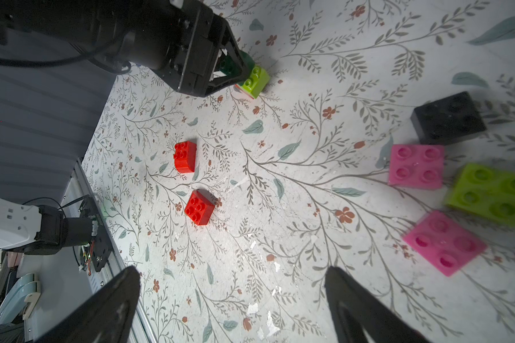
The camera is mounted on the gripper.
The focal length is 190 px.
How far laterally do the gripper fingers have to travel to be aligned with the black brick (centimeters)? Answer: Right: 16.5 centimetres
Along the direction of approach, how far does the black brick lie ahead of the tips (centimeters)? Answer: About 8.9 centimetres
